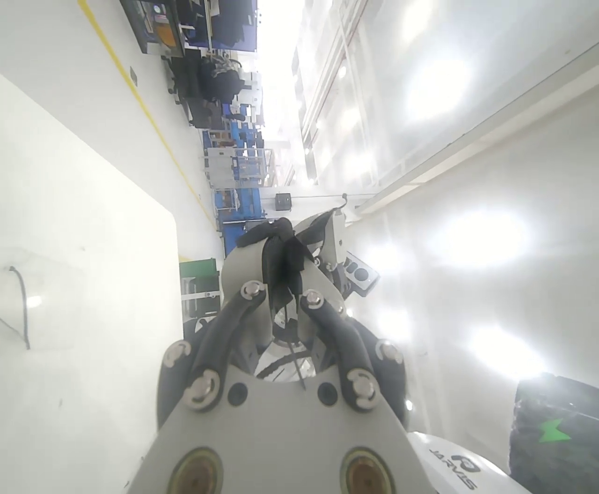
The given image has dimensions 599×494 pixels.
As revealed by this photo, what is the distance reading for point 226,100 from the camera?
3.451 metres

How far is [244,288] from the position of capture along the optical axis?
0.304ft

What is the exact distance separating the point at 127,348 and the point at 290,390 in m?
0.500

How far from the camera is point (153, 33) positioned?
213.8 cm

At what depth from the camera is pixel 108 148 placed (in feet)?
5.065

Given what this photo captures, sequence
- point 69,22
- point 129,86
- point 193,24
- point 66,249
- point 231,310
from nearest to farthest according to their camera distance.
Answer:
point 231,310 < point 66,249 < point 69,22 < point 129,86 < point 193,24

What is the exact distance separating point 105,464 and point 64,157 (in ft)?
1.528

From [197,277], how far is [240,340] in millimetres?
2537

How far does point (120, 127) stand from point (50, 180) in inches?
78.38

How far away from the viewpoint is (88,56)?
1389mm

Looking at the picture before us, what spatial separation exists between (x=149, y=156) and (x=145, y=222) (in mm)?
2187

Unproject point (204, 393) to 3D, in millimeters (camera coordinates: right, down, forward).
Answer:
(-23, 40, 57)

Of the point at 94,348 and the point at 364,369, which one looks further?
the point at 94,348

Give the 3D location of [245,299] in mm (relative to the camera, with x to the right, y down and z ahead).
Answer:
(-18, 23, 89)

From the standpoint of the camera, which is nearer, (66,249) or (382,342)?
(382,342)

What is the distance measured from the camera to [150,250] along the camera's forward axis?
1.819 feet

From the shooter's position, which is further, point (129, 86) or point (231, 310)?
point (129, 86)

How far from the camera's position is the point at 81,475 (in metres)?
0.275

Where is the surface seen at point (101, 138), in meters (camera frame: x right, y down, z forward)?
(-1.306, -0.746, 1.461)

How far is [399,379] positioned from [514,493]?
487 mm

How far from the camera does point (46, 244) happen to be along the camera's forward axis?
267 mm

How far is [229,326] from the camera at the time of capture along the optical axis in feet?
0.252

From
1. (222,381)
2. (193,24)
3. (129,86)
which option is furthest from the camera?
(193,24)
